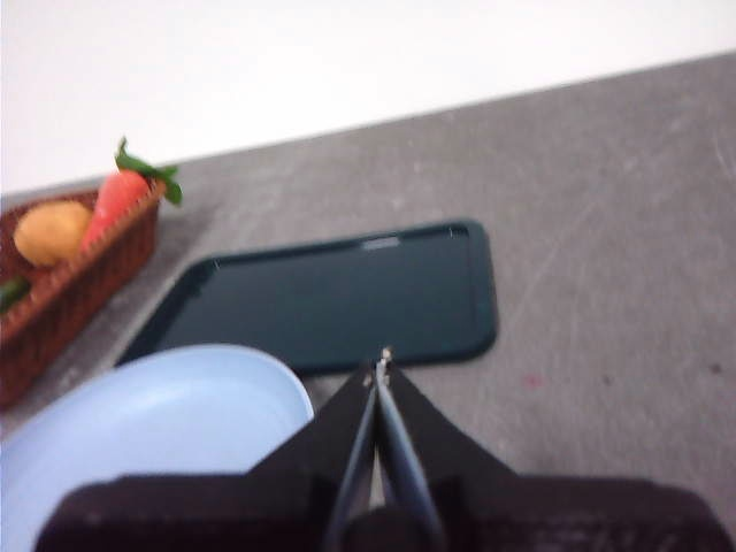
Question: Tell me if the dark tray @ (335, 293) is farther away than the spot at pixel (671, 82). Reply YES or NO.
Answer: NO

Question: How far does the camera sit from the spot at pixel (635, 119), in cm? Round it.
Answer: 53

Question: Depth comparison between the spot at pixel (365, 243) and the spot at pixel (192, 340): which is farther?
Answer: spot at pixel (365, 243)

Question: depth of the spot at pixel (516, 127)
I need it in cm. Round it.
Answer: 59

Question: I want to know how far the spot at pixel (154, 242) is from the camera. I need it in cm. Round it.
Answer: 52

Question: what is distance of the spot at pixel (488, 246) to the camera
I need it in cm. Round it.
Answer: 39

